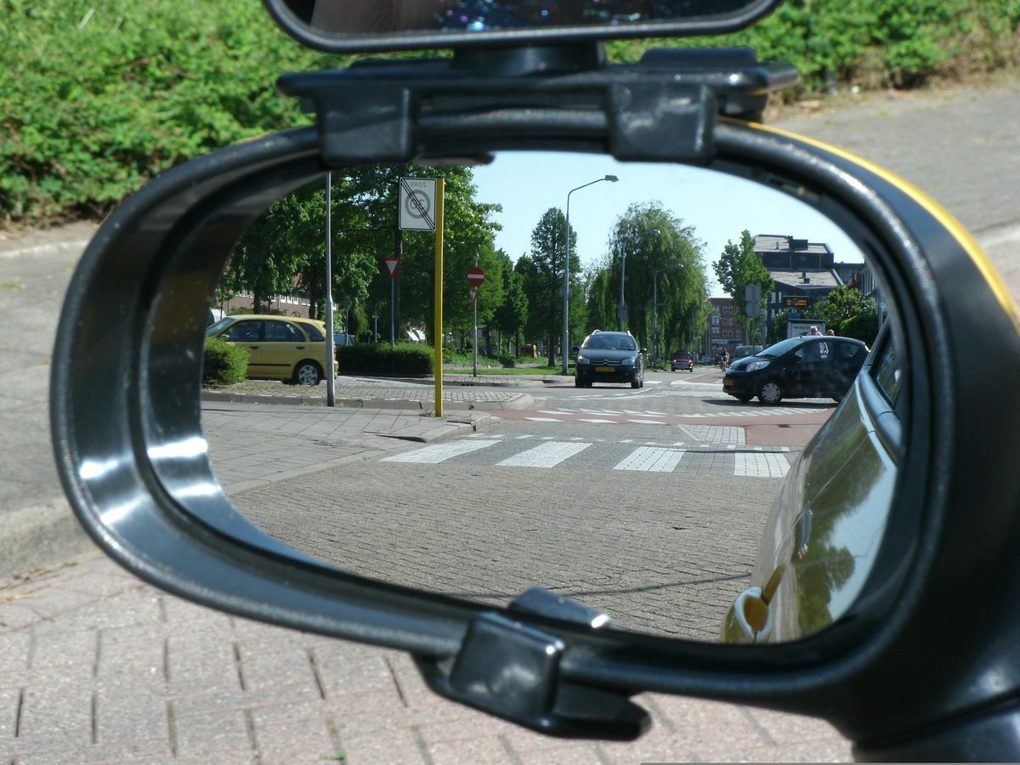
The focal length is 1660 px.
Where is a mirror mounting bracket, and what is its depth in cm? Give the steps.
Position in the image: (535, 105)
Opposite edges: (286, 93), (796, 76)
Apparent span = sqrt((796 - 286)^2 + (93 - 76)^2) = 510 px
Physical span ≈ 12.5 cm
Distance from the camera = focal length * physical span / apparent span = 1660 * 12.5 / 510 = 40.7 cm
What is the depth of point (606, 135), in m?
0.41
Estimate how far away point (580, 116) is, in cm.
40.7
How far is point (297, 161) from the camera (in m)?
0.41
